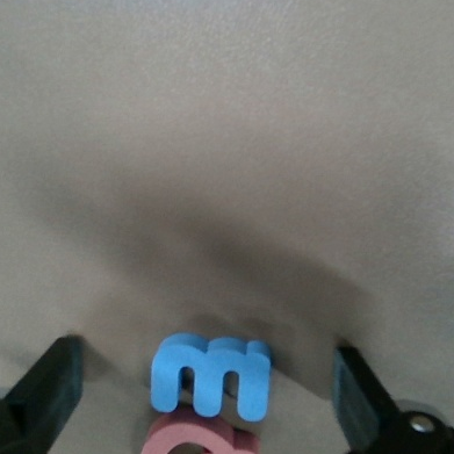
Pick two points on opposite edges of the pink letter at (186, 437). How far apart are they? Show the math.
Physical span ≈ 3.5 cm
Edge pixels: (148, 437), (254, 437)
Span in the image = 254 − 148 = 106 px
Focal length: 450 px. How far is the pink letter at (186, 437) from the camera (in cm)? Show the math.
Depth = focal length × physical span ÷ span in the image = 450 × 3.5 ÷ 106 = 14.9 cm
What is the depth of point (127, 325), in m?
0.14
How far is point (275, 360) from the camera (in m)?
0.14
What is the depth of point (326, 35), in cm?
12.3
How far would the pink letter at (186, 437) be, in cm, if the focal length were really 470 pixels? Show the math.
Depth = focal length × physical span ÷ span in the image = 470 × 3.5 ÷ 106 = 15.5 cm
